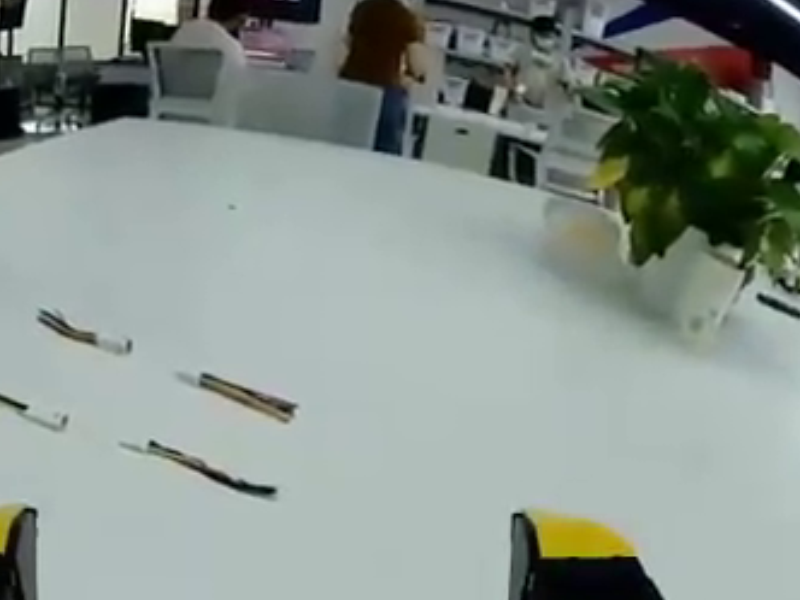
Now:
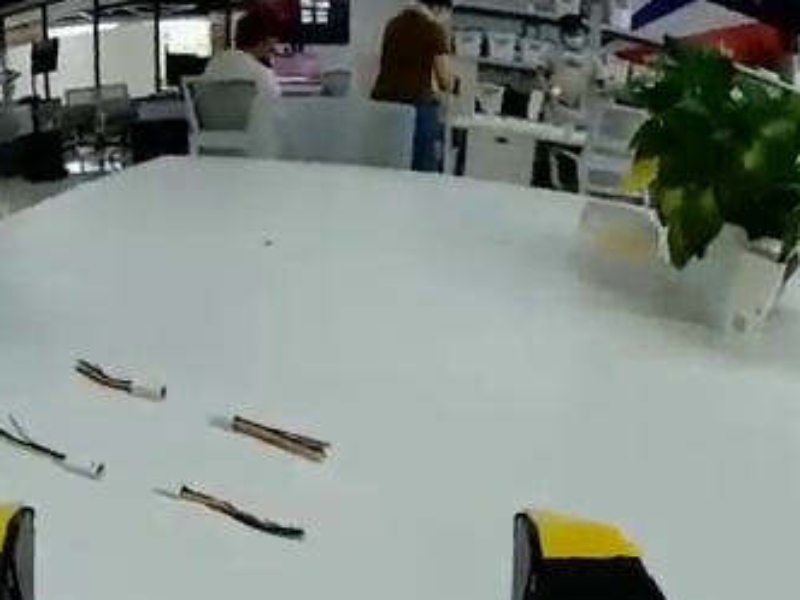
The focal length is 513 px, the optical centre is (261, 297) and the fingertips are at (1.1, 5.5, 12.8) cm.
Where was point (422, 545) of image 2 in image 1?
[394, 510]
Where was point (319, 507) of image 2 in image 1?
[290, 467]
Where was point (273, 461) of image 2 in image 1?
[242, 419]
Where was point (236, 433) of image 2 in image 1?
[204, 389]
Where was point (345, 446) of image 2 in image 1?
[314, 409]
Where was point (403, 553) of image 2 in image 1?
[375, 517]
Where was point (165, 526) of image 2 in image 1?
[132, 481]
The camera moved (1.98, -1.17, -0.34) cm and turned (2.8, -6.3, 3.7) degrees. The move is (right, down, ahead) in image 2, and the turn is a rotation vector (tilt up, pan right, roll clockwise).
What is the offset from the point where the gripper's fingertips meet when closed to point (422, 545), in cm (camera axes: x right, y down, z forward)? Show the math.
Same point in image 1: (394, 510)
Lens distortion: too large to triangulate
Estimated depth ≈ 24.1 cm
Right of the camera ≈ 8.6 cm
Down from the camera ≈ 13.2 cm
From the fingertips = (right, down, depth) - fingertips = (8.6, 13.2, 24.1) - (1.1, 5.5, 12.8) = (7.5, 7.7, 11.3) cm
Between the fingers? no
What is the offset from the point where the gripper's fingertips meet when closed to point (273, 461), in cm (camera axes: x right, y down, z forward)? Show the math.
Same point in image 1: (242, 419)
Lens distortion: small
Without the rotation = (242, 419) rotated by (-2.8, 6.3, -3.7) degrees = (307, 445)
Parallax in x = 307 - 273 = 34 px
Pixels from centre = 307 - 261 = 46 px
Depth = (focal length · move right - pixels from centre · move ahead) / parallax = (513 · 1.98 - 46 · (-0.34)) / 34 = (1015.74 - (-15.64)) / 34 = 1031.38 / 34 = 30.3 cm
Right of the camera ≈ 0.8 cm
Down from the camera ≈ 10.0 cm
From the fingertips = (right, down, depth) - fingertips = (0.8, 10.0, 30.3) - (1.1, 5.5, 12.8) = (-0.3, 4.5, 17.5) cm
Between the fingers? no
